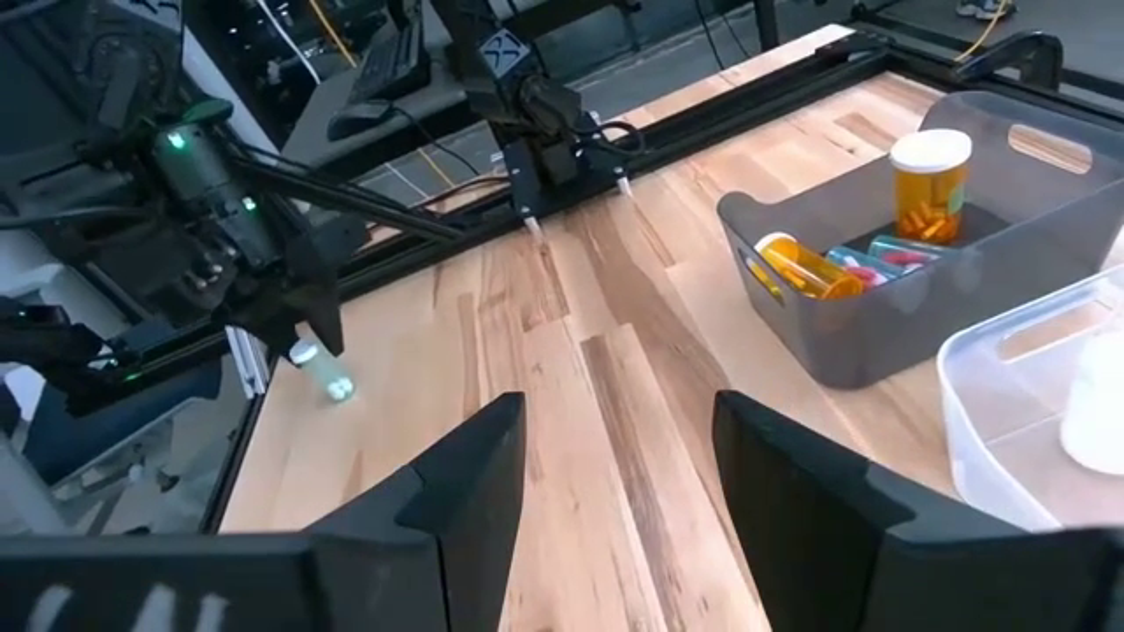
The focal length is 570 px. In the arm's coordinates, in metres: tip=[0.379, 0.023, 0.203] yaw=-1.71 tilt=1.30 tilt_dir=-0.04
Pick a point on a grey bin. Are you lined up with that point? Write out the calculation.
Grey bin: pixel (903, 327)
Spot straight below the gripper: below the picture
Offset right in the picture ≈ 0.120 m
Offset up in the picture ≈ 0.167 m
Picture right, in the arm's axes = (cos(yaw), sin(yaw)) = (cos(-1.71), sin(-1.71)) = (-0.139, -0.990)
Picture up, in the arm's axes = (-sin(yaw), cos(yaw)) = (0.990, -0.139)
Move = offset right × picture right + offset up × picture up = 0.120 × (-0.139, -0.990) + 0.167 × (0.990, -0.139) = (0.149, -0.142) m
Goal = tip + move = (0.379, 0.023) + (0.149, -0.142) = (0.528, -0.119) m
Distance to move = √(0.149² + (-0.142)²) = 0.206 m
Lined up (within 0.02 m)? 0.206 ≥ 0.02, so no
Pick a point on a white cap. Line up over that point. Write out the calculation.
White cap: pixel (935, 150)
Spot straight below the gripper: below the picture
Offset right in the picture ≈ 0.192 m
Offset up in the picture ≈ 0.284 m
Picture right, in the arm's axes = (cos(yaw), sin(yaw)) = (cos(-1.71), sin(-1.71)) = (-0.139, -0.990)
Picture up, in the arm's axes = (-sin(yaw), cos(yaw)) = (0.990, -0.139)
Move = offset right × picture right + offset up × picture up = 0.192 × (-0.139, -0.990) + 0.284 × (0.990, -0.139) = (0.254, -0.230) m
Goal = tip + move = (0.379, 0.023) + (0.254, -0.230) = (0.633, -0.207) m
Distance to move = √(0.254² + (-0.230)²) = 0.343 m
Lined up already (within 0.02 m)? 0.343 ≥ 0.02, so no
